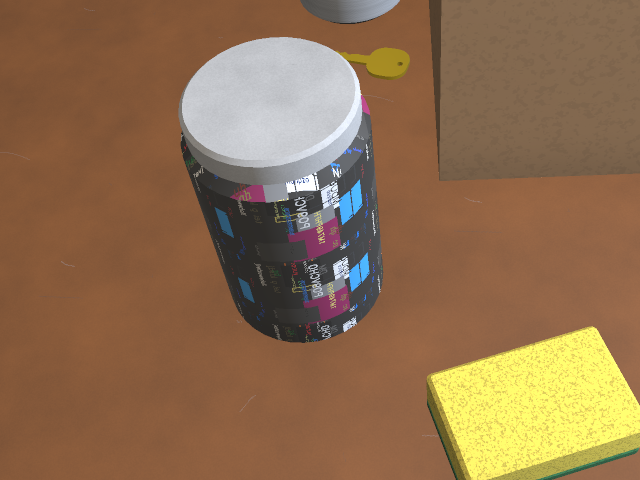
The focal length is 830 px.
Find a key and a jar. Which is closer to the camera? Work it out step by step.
Key: at (382, 62), depth ≈ 56.7 cm
Jar: at (286, 184), depth ≈ 34.5 cm
Compare the depths: 34.5 < 56.7
Answer: jar
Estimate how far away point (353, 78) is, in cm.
35.6
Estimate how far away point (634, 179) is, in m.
0.488
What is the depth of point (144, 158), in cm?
54.1
